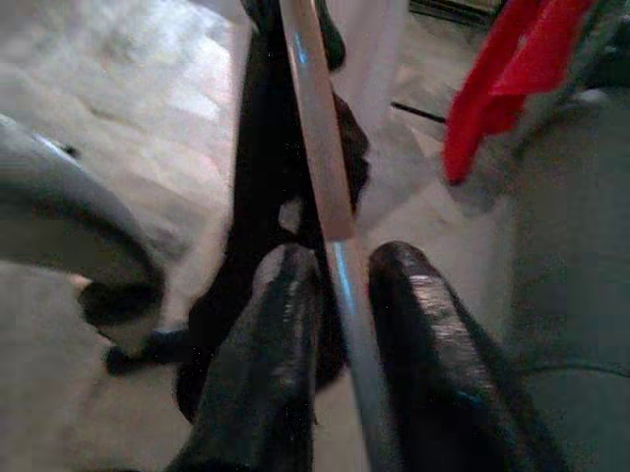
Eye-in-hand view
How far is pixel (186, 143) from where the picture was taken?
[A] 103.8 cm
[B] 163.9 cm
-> A
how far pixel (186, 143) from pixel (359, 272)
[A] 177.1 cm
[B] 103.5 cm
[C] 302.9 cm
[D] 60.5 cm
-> B
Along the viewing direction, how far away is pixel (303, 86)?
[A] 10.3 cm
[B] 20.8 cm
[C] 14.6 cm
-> A
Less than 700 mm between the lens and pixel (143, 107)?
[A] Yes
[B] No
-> B
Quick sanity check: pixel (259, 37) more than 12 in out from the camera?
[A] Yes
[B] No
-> B
